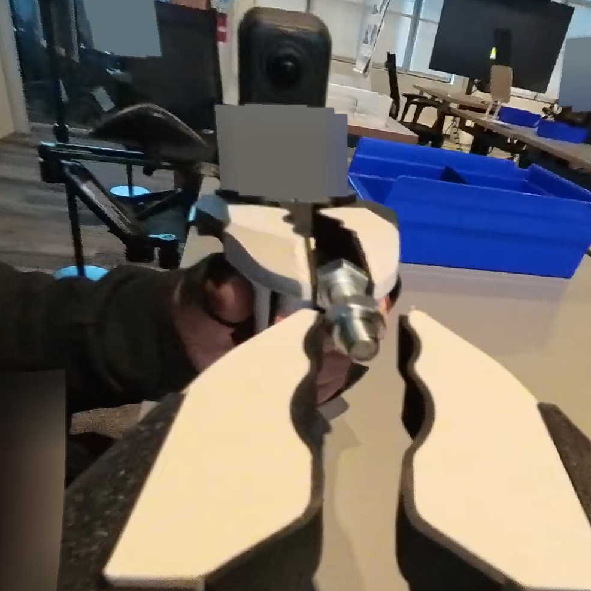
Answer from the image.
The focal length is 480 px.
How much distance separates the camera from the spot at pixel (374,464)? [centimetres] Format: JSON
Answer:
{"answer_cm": 27.8}
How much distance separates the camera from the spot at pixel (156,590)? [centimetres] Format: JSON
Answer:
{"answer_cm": 6.0}
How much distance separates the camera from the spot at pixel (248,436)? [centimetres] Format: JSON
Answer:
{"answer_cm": 8.2}
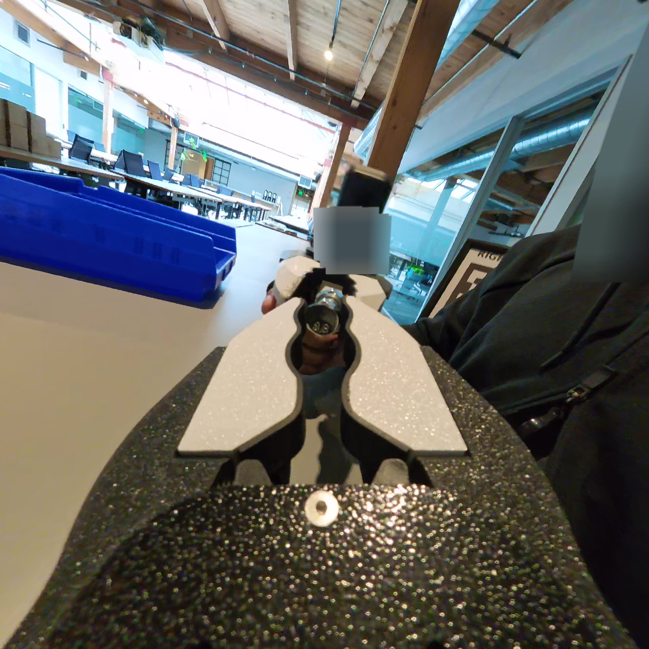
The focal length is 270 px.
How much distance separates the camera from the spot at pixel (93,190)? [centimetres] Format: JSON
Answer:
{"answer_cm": 50.3}
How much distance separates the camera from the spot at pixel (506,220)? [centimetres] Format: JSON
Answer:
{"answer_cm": 472.2}
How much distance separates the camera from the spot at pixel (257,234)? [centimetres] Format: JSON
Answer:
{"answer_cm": 162.3}
